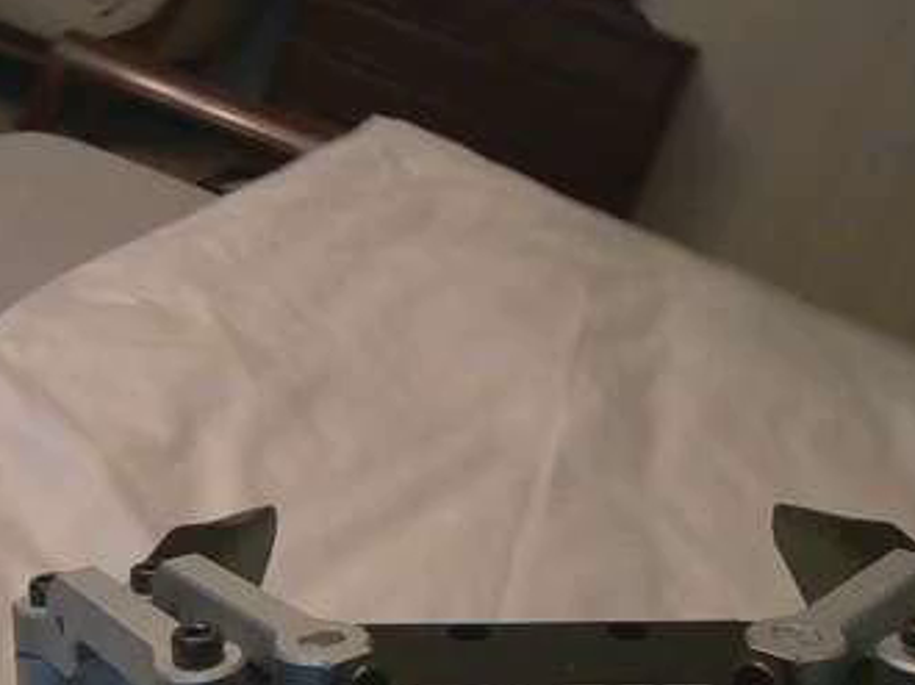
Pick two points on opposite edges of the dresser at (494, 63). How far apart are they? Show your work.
True size ≈ 110.1 cm
Opposite edges: (298, 2), (669, 118)
Apparent size = √((669 - 298)² + (118 - 2)²) = 389 px
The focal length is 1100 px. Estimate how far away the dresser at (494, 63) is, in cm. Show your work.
Distance = focal length × true size / apparent size = 1100 × 110.1 / 389 = 311.3 cm
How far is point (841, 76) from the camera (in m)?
3.46
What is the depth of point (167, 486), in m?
0.60
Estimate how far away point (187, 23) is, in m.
3.02
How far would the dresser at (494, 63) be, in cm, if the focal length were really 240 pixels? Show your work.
Distance = focal length × true size / apparent size = 240 × 110.1 / 389 = 67.9 cm
